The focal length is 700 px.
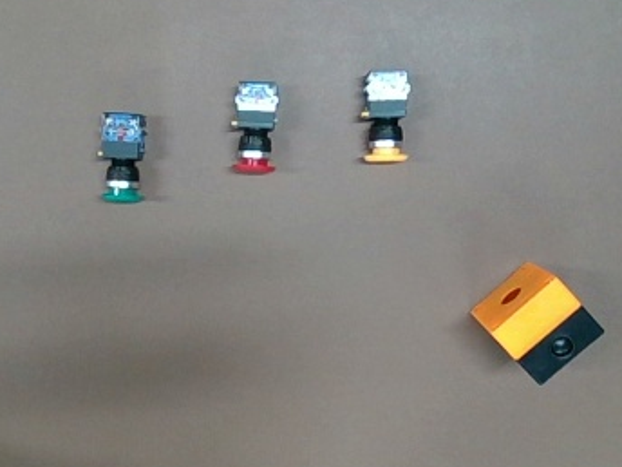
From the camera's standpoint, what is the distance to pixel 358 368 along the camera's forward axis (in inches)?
26.54

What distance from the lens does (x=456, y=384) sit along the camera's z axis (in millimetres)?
679

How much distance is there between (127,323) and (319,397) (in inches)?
7.83

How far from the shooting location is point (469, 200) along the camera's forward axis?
2.144 feet

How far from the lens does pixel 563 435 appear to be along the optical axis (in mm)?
689

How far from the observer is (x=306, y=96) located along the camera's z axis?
2.086ft

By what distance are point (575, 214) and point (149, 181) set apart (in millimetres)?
393

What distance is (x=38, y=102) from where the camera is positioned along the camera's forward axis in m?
0.630

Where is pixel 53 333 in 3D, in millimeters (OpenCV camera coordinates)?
(-250, 98, 660)

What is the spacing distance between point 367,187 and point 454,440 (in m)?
0.264

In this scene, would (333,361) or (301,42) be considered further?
(333,361)

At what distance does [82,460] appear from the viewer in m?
0.678

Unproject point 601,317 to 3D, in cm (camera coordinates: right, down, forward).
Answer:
(27.2, 8.0, 67.3)

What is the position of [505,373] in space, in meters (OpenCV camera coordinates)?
(0.186, 0.135, 0.679)

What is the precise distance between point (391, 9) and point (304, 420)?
15.36 inches

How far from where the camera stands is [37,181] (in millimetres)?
640

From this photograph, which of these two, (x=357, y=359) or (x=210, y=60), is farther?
(x=357, y=359)

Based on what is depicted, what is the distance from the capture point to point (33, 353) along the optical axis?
662 mm

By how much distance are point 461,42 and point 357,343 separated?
289mm

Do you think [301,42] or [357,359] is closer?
[301,42]

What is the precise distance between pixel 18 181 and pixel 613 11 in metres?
0.555
